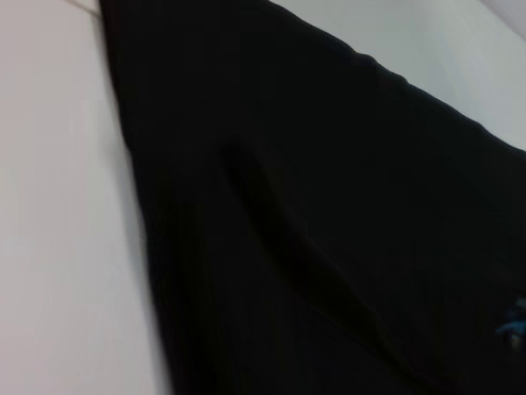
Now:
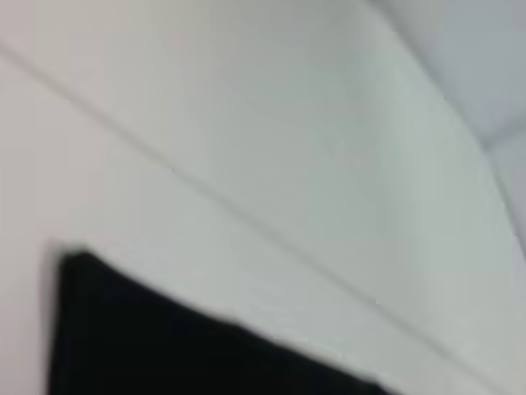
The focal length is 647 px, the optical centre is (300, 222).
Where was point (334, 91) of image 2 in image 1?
[399, 35]
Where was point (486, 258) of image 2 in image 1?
out of view
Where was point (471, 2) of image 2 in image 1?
out of view
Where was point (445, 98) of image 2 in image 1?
[509, 35]
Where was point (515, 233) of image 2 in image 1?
out of view
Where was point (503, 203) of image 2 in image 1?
out of view
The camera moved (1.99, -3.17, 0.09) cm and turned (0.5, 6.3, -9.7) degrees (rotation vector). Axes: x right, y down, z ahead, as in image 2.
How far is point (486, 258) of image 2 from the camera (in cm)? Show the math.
In image 1: out of view, so can't triangulate
Depth ≈ 83.2 cm
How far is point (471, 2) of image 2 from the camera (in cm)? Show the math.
In image 1: out of view, so can't triangulate
Depth ≈ 90.6 cm
